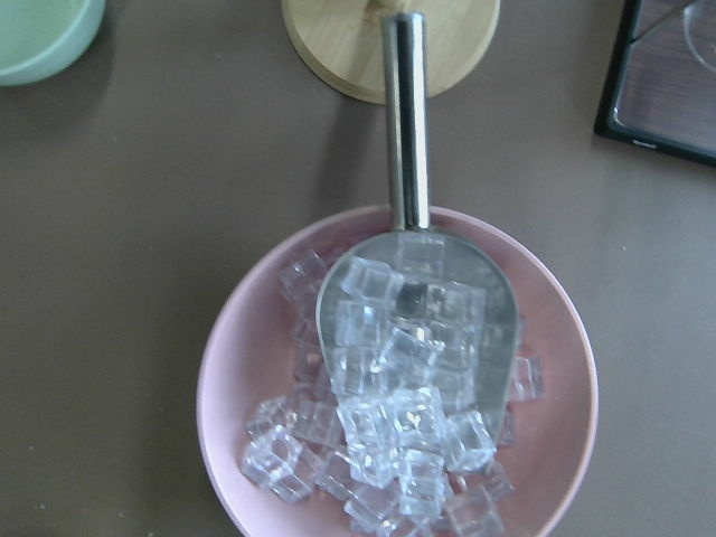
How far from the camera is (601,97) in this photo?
0.368 metres

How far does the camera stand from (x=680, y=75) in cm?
36.6

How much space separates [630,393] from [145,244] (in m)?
0.350

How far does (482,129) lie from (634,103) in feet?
0.349

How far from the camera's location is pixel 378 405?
10.44 inches

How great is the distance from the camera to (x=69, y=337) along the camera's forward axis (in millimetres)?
346

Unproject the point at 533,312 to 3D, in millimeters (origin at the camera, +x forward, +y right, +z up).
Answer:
(294, 99, -26)

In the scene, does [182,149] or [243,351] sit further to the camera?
[182,149]

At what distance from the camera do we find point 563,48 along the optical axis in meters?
0.370

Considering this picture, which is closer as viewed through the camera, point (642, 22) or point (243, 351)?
point (243, 351)

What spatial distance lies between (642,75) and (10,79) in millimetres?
412

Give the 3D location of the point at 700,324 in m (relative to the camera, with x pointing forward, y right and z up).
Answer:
(0.366, 0.242, -0.041)

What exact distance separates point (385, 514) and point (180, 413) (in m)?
0.157

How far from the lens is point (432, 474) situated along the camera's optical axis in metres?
0.265

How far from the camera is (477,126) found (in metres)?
0.365

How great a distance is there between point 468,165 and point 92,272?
26.8cm

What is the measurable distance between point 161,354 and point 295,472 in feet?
0.422

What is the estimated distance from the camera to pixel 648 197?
1.208ft

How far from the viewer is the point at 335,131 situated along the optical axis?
0.360m

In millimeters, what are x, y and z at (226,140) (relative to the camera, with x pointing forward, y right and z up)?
(356, -91, 87)

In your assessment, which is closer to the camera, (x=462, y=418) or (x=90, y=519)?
(x=462, y=418)

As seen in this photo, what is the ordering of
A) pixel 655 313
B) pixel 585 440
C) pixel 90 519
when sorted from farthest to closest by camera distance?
pixel 655 313, pixel 90 519, pixel 585 440

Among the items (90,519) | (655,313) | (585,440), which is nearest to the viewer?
(585,440)
